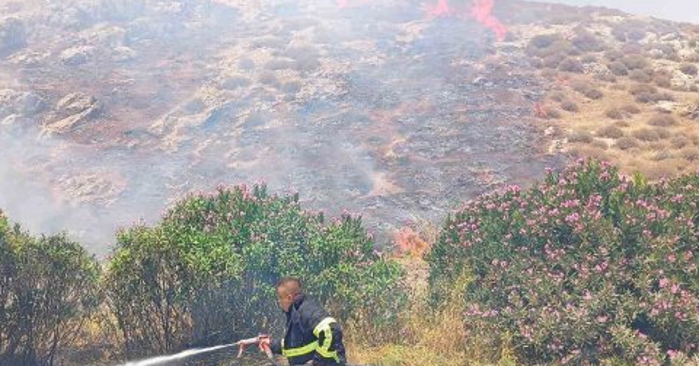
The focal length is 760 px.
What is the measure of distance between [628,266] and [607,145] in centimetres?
1061

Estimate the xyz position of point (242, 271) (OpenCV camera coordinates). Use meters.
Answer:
(-1.23, 1.02, 8.78)

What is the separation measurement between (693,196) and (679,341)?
6.70 ft

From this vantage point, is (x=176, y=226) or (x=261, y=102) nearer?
(x=176, y=226)

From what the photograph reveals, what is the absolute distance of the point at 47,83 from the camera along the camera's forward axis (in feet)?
78.9

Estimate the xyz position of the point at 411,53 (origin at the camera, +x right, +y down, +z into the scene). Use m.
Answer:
(2.28, -4.80, 28.33)

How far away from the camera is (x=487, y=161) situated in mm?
19012

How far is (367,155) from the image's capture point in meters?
20.3

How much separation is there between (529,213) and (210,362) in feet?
14.2

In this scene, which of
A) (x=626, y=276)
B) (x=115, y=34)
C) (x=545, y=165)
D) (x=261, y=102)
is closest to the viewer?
(x=626, y=276)

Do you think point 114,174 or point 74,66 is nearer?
point 114,174

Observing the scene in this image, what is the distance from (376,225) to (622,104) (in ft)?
31.1

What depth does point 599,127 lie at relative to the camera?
20006 mm

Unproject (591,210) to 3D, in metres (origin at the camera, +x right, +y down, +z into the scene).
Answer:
(2.96, 0.34, 9.47)

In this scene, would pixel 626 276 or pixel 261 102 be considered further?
pixel 261 102

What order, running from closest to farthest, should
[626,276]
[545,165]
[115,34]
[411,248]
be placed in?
1. [626,276]
2. [411,248]
3. [545,165]
4. [115,34]

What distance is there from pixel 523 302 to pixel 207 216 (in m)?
3.95

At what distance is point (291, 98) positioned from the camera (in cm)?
2383

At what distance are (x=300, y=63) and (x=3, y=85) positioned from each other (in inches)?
381

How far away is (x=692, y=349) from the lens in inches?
327

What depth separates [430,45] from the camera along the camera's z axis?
95.9ft

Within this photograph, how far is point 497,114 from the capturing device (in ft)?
71.4

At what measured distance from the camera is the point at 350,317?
30.2ft
